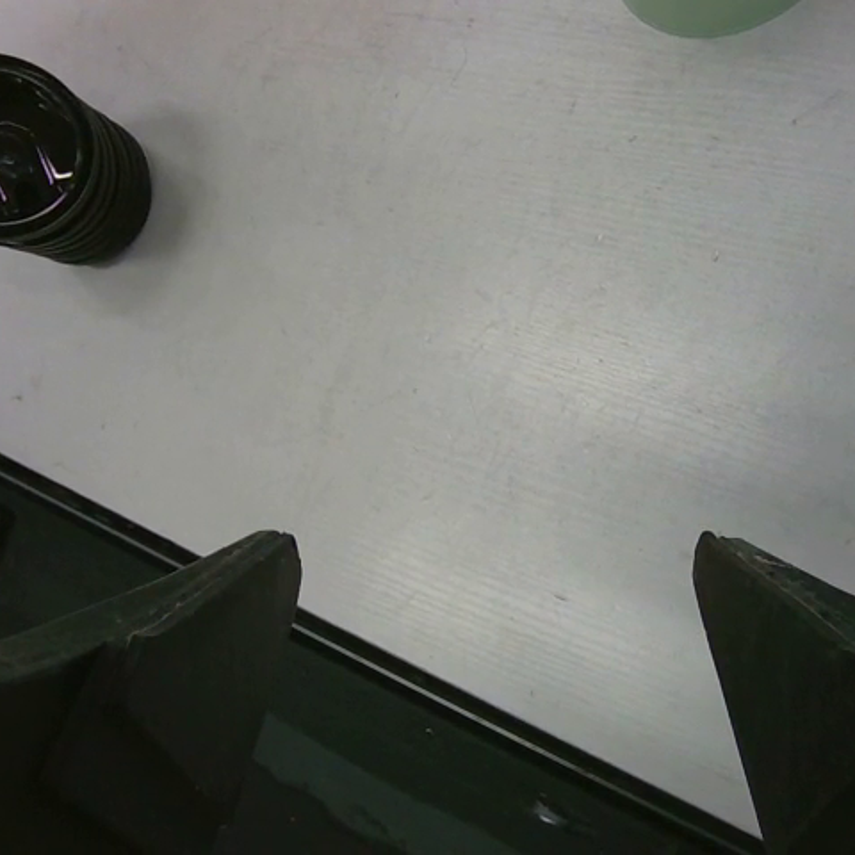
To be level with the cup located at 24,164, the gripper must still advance 25 centimetres.
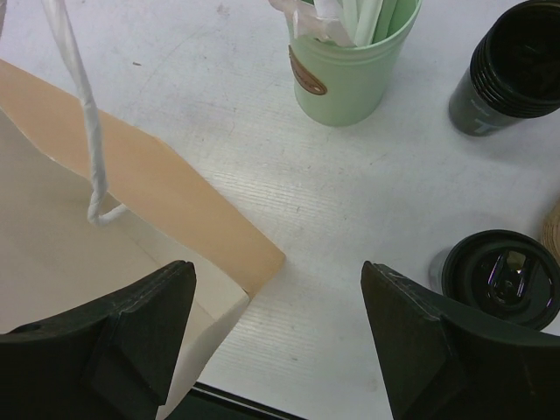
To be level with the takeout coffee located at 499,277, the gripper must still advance 5 centimetres.
